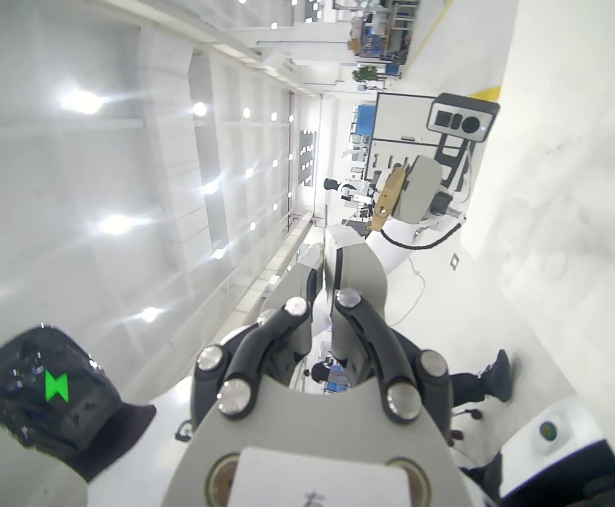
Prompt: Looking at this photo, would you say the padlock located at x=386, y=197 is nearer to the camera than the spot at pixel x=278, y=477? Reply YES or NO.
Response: NO

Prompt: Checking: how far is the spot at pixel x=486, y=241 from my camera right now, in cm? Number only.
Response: 47.3

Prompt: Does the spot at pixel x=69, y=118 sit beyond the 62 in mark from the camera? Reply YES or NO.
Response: YES

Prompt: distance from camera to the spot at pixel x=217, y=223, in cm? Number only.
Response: 447.1

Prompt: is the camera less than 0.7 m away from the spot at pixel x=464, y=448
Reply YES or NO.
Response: NO

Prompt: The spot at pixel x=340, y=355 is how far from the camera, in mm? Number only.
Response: 94

